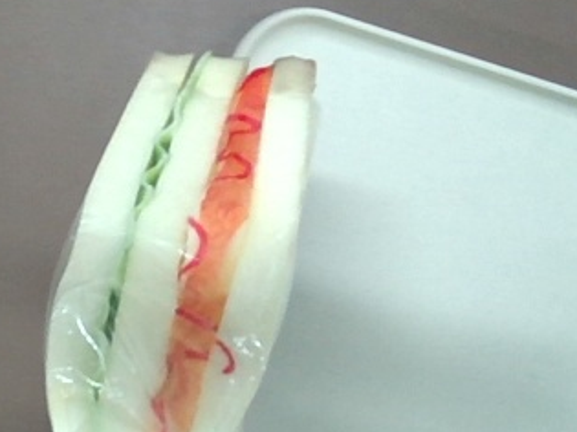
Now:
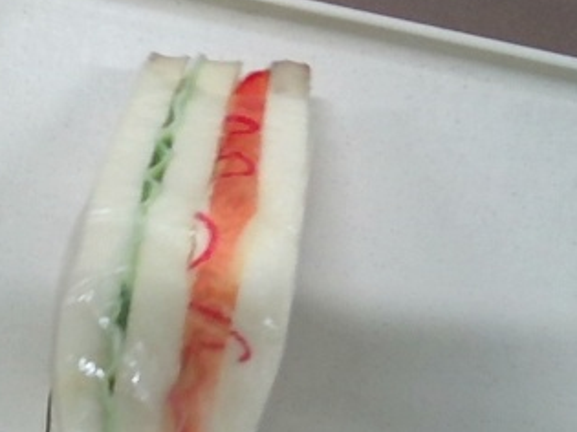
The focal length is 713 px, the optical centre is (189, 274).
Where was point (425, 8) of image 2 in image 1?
[571, 73]
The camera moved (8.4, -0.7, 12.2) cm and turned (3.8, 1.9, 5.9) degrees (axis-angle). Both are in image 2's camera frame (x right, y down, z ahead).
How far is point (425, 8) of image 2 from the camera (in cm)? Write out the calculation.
In image 1: (571, 73)
Lens distortion: small
With the camera's turn undone = (571, 73) rotated by (-3.8, -1.9, -5.9) degrees = (515, 90)
Shift in x = 515 - 425 = 90 px
Pixels from centre = 515 - 189 = 326 px
Depth = (focal length × move right - pixels from centre × move ahead) / shift = (713 × 8.4 - 326 × 12.2) / 90 = (5989.2 - 3977.2) / 90 = 2012 / 90 = 22.4 cm
